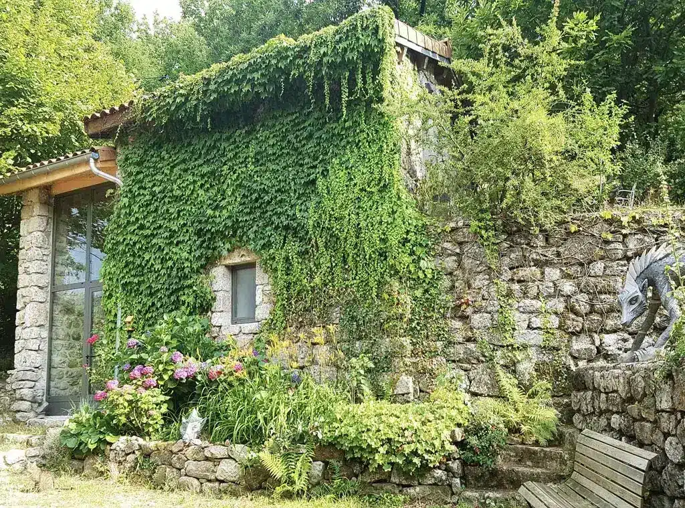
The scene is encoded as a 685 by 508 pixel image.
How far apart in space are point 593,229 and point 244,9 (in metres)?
14.6

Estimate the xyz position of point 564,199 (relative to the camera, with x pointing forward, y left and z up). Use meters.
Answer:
(7.06, -2.60, 0.63)

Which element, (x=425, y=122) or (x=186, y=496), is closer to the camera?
(x=186, y=496)

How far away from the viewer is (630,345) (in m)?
6.64

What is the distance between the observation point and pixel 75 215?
10750 millimetres

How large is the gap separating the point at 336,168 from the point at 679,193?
17.7ft

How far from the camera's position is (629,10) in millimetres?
10430

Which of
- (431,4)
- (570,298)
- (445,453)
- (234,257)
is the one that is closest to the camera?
(445,453)

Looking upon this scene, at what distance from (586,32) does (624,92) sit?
2018mm

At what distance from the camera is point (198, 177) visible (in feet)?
29.5

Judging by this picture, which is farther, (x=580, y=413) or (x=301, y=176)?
(x=301, y=176)

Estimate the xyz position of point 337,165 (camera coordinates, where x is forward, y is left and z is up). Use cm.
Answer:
(790, 7, 115)

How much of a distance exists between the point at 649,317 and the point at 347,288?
3.41 meters

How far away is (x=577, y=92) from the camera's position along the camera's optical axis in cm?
870

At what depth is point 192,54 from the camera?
19.0 metres

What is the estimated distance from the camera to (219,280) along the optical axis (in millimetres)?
8672

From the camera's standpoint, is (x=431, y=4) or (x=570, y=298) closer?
(x=570, y=298)

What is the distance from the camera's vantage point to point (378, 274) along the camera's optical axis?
24.0 feet

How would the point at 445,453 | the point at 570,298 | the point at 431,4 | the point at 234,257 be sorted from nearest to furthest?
1. the point at 445,453
2. the point at 570,298
3. the point at 234,257
4. the point at 431,4

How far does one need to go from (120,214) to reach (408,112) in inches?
193

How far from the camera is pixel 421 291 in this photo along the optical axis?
7.18 metres

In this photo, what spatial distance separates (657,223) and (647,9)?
17.8ft

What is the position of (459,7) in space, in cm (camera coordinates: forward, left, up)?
(1364, -265, 557)
